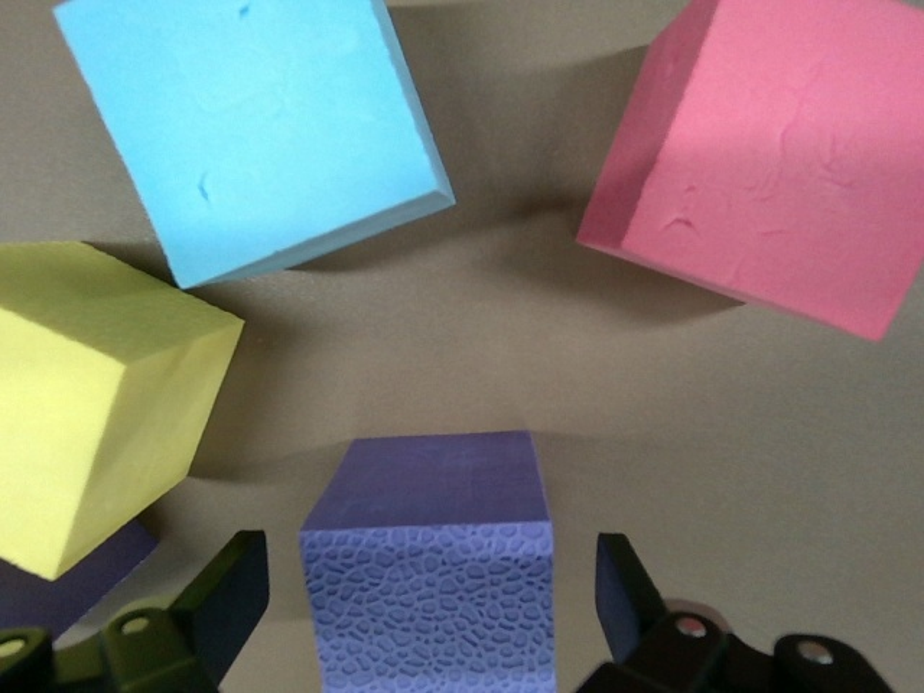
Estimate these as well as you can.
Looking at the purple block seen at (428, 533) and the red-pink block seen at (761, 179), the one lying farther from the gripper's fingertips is the red-pink block.
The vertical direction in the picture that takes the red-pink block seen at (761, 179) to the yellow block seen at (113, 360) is down.
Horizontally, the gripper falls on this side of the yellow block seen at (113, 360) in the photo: right
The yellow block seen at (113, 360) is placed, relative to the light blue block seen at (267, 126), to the left in this shot.
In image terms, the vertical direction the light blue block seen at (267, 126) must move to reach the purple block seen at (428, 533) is down.
